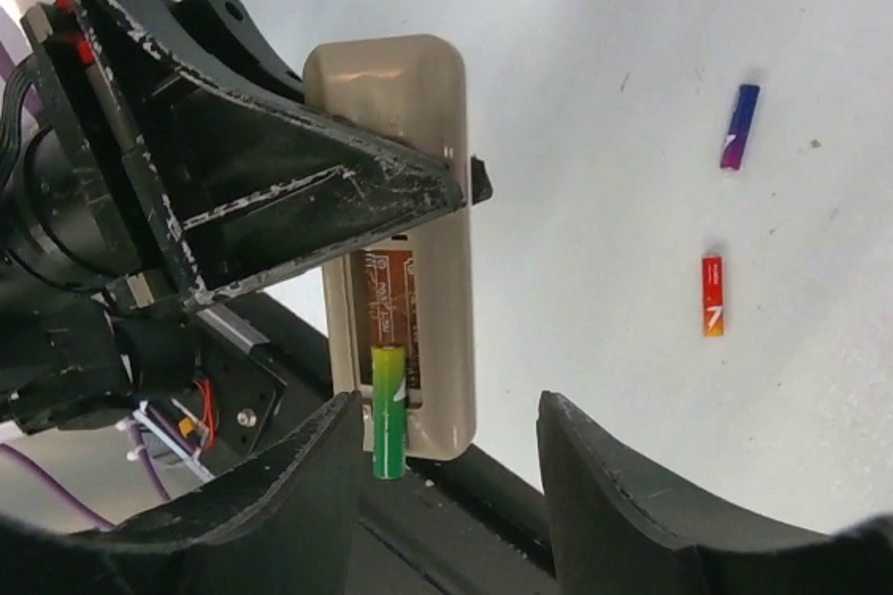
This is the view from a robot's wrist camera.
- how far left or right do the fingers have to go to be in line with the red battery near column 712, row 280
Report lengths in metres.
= 0.141 right
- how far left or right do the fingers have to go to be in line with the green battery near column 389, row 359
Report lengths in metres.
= 0.019 left
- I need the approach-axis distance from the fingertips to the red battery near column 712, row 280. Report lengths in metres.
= 0.152
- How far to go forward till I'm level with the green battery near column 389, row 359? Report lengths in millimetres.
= 35
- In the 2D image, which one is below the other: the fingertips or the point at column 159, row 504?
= the point at column 159, row 504
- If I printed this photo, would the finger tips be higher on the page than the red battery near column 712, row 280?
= no
